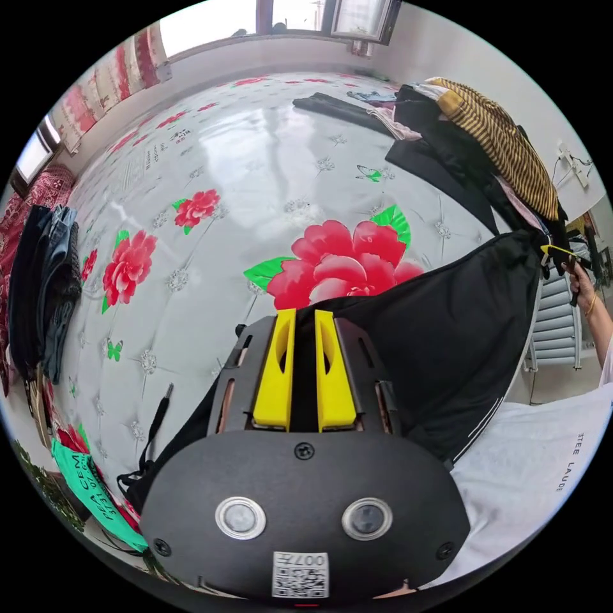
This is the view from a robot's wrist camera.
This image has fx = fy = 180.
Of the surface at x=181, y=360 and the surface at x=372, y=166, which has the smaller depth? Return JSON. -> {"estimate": "surface at x=181, y=360"}
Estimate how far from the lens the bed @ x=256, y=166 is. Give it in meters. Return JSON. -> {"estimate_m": 0.263}
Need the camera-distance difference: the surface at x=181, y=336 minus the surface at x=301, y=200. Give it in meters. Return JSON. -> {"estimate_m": -0.046}
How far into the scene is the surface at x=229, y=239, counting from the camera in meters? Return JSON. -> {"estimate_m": 0.229}
